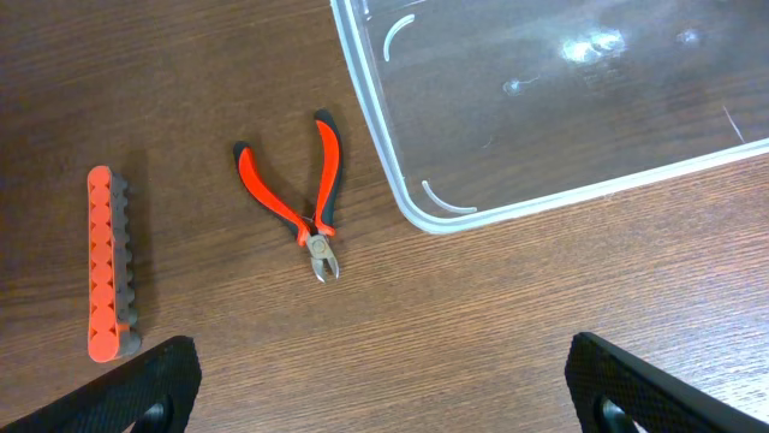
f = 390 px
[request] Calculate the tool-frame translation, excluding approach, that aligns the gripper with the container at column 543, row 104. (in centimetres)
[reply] 10.5 centimetres to the right and 2.7 centimetres up
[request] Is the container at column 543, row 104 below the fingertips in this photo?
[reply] no
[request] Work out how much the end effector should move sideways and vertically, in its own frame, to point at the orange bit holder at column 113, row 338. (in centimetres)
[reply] 15.9 centimetres to the left and 9.2 centimetres down
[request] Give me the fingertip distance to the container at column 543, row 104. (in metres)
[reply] 0.222 metres
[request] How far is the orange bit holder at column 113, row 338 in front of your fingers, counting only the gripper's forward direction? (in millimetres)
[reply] 102 millimetres
